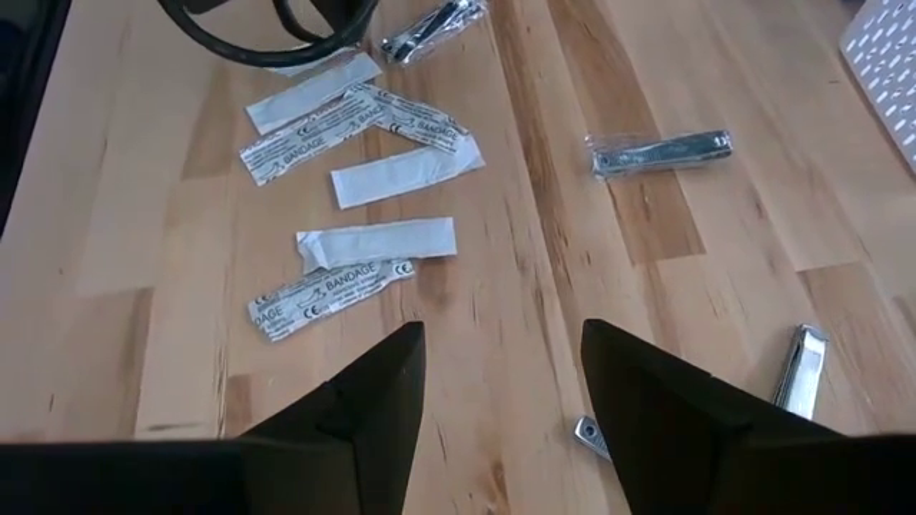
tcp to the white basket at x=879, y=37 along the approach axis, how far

215 mm

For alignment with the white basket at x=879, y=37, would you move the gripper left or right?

right

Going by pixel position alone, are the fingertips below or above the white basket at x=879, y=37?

below

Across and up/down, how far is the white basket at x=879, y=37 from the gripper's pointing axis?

240 mm right and 82 mm up

